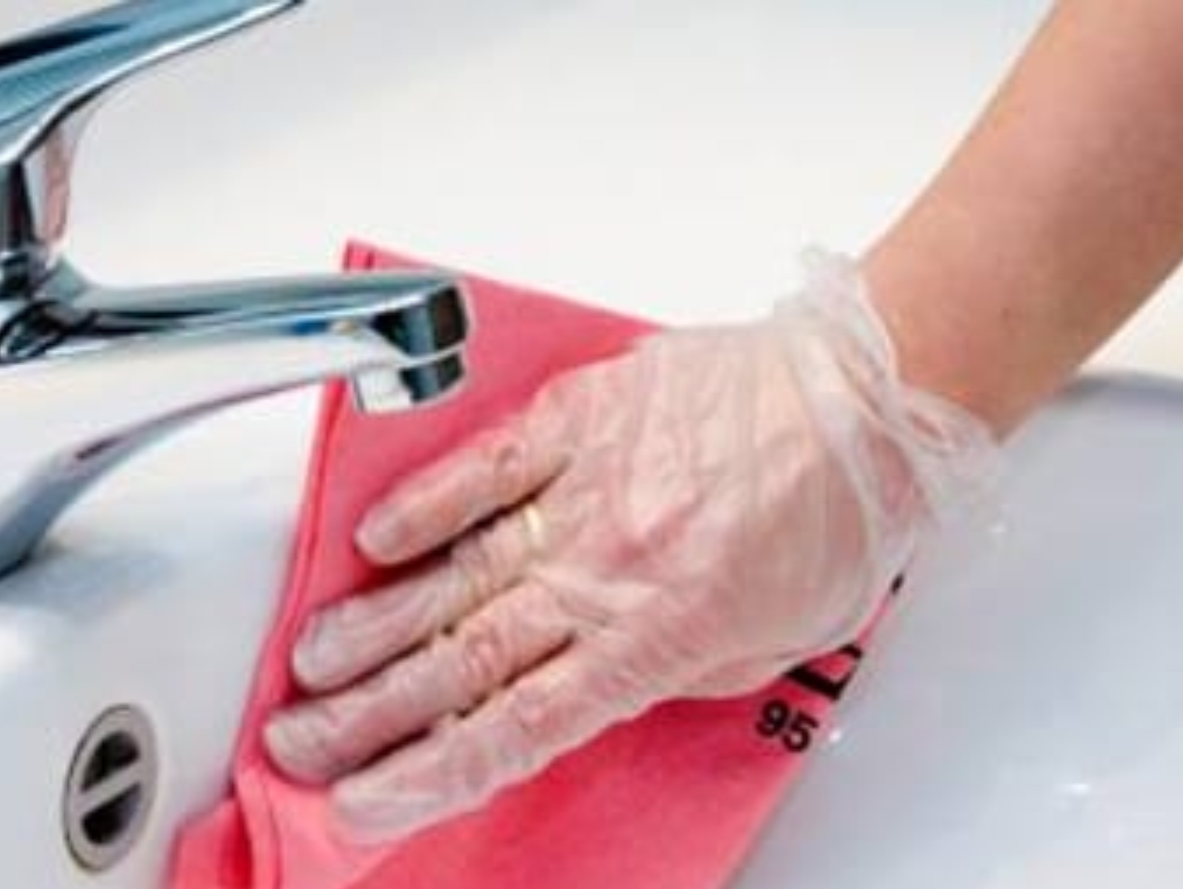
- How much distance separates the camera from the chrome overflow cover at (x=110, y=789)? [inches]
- 31 inches.
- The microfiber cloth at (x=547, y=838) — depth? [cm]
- 86 centimetres.
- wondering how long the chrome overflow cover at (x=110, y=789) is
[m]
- 0.04 metres.
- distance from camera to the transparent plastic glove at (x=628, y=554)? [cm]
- 79 centimetres.
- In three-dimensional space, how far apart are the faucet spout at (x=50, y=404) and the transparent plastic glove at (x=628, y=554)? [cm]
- 15 centimetres.
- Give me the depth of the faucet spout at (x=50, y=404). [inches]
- 28 inches.
